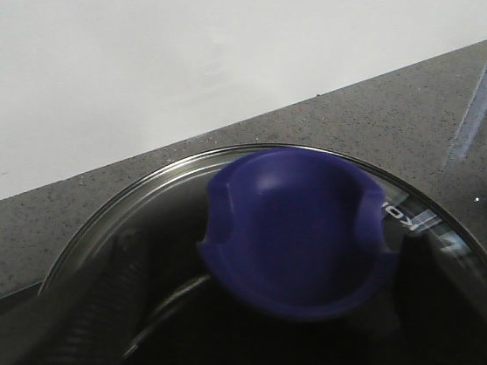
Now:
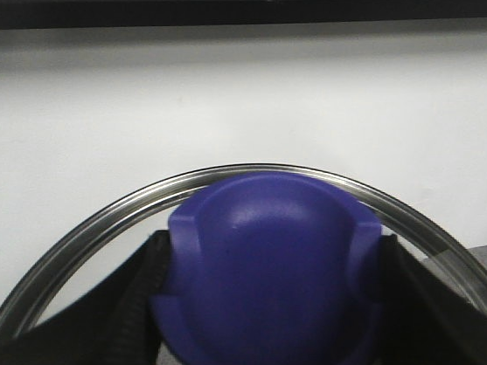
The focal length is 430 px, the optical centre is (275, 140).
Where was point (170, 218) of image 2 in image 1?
moved
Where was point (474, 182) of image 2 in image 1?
[273, 30]
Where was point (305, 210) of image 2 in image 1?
moved
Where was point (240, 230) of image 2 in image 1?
moved
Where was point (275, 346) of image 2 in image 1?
moved
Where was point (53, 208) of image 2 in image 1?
out of view
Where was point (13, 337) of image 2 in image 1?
on the gripper
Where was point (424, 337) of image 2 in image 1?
on the gripper
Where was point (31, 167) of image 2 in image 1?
out of view
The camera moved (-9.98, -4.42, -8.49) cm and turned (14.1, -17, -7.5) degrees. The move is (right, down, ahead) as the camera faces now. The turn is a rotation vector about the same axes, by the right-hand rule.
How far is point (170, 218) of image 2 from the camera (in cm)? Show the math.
Match in image 1: it moved, so can't triangulate
Depth ≈ 10.8 cm
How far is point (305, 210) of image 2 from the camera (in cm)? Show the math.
Match in image 1: it moved, so can't triangulate
Depth ≈ 12.0 cm
